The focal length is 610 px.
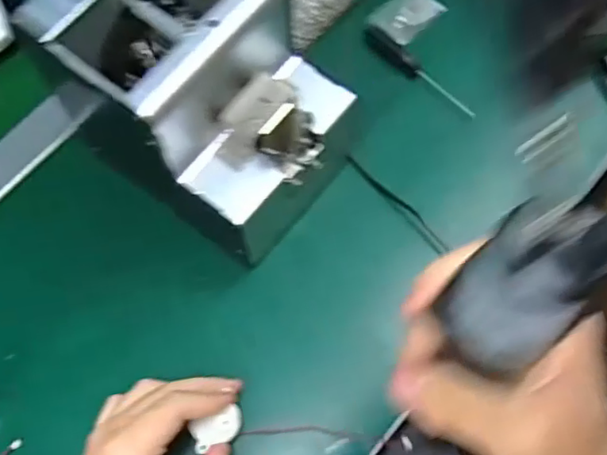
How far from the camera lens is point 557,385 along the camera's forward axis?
0.793ft

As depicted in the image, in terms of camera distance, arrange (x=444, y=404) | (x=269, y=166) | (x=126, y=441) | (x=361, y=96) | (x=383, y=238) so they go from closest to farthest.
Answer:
(x=444, y=404) < (x=126, y=441) < (x=269, y=166) < (x=383, y=238) < (x=361, y=96)

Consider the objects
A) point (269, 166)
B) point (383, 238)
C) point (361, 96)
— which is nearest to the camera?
point (269, 166)

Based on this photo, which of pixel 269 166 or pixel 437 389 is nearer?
pixel 437 389

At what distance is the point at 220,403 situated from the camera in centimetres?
38.2

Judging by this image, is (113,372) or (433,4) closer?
(113,372)

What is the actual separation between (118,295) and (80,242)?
0.178 ft

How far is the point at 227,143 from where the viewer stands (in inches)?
15.87

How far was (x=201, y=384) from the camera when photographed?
0.391 meters

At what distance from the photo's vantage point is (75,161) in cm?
51.0

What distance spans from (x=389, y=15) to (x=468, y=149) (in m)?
0.134

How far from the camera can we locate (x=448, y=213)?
0.498 meters

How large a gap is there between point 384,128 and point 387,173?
38 millimetres

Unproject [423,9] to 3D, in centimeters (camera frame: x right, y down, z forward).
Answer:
(10.1, -18.2, 54.1)

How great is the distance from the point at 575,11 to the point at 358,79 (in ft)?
0.589

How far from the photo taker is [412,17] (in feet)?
1.765

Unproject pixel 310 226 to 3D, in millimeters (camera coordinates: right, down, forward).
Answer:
(5, 0, 466)

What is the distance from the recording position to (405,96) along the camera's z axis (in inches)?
20.51

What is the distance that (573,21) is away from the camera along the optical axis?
518mm

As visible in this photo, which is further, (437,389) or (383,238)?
(383,238)

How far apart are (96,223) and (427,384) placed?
346 mm

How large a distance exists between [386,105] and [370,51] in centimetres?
4.9

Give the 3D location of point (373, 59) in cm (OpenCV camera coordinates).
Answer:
(5.9, -13.9, 53.4)
